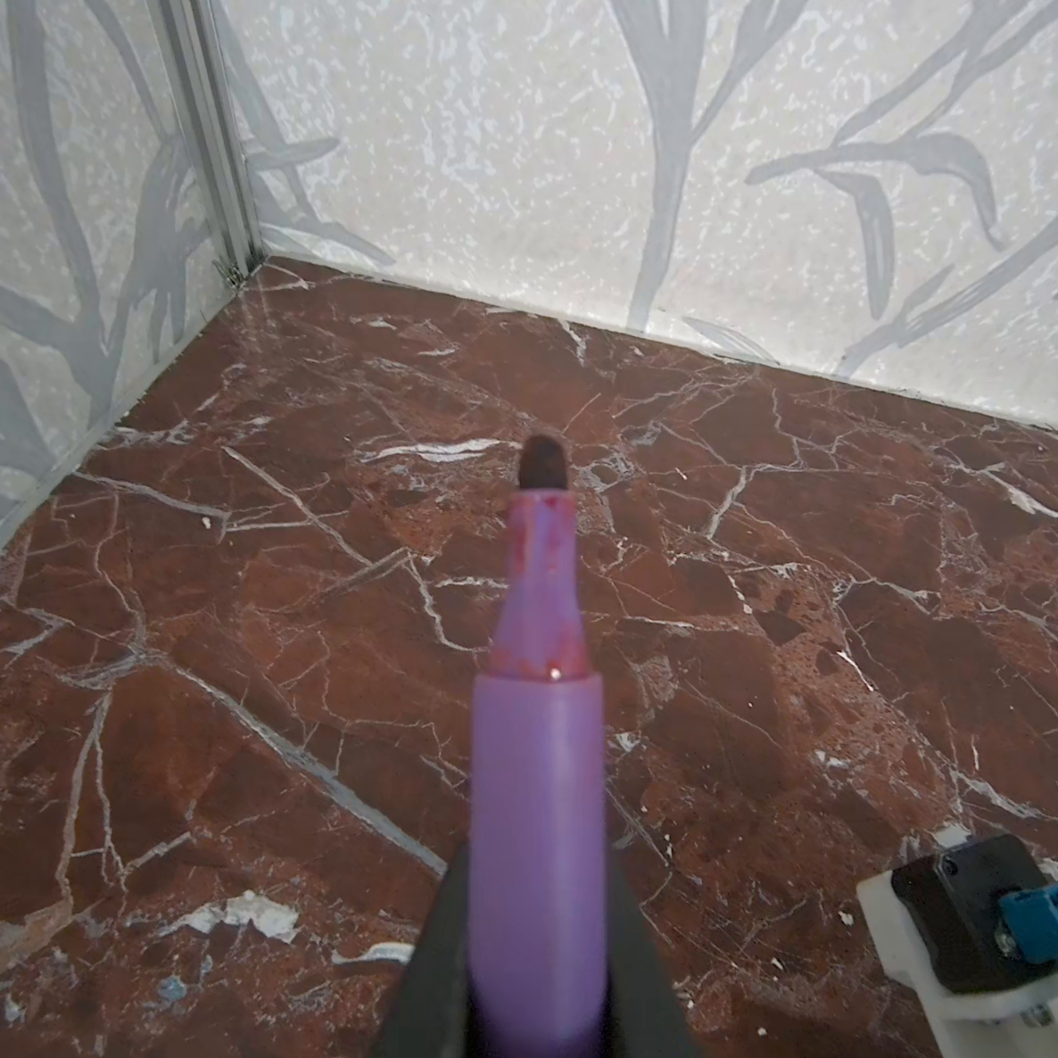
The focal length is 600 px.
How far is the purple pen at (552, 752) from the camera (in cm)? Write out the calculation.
Real size ≈ 1.4 cm
Opposite edges: (471, 753), (602, 752)
Apparent size = √((602 − 471)² + (753 − 752)²) = 131 px
Distance from the camera = focal length × real size ÷ apparent size = 600 × 1.4 ÷ 131 = 6.4 cm
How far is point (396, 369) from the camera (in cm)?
48.4
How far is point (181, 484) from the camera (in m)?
0.389
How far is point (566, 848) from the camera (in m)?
0.061
